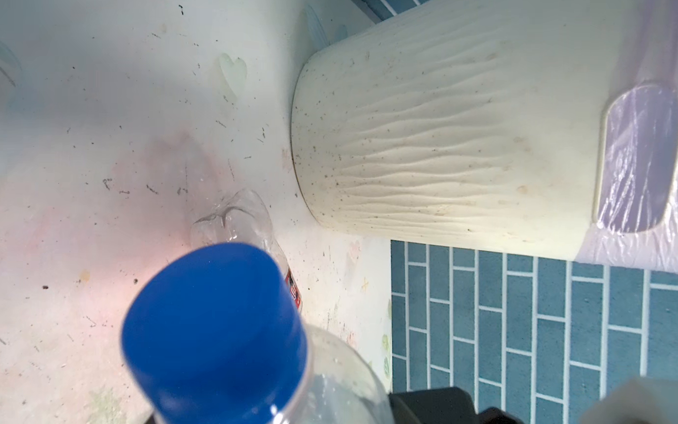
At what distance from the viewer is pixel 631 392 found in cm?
10.2

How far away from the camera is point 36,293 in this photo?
0.500ft

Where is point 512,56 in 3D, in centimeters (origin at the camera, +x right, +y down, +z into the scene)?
(11.6, -10.0, 25.8)

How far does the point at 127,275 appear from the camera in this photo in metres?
0.197

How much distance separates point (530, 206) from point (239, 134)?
240 mm

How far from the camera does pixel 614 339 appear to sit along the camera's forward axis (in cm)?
57.0

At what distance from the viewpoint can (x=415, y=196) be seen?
31.7cm

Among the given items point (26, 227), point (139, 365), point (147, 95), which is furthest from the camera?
point (147, 95)

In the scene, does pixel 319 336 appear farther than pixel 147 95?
No

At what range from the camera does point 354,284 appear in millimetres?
508

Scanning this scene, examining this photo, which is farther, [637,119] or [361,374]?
[637,119]

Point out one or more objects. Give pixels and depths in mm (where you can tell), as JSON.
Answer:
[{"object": "blue cap", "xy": [217, 338]}, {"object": "cream ribbed bin", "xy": [457, 128], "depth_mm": 278}]

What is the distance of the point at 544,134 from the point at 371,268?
351 millimetres

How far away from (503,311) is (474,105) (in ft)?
1.542

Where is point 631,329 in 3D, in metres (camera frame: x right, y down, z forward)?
(0.413, 0.158, 0.561)

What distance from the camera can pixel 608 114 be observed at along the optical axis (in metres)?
0.236

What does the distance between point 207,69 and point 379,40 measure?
6.45 inches

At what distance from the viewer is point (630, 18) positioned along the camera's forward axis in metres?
0.229
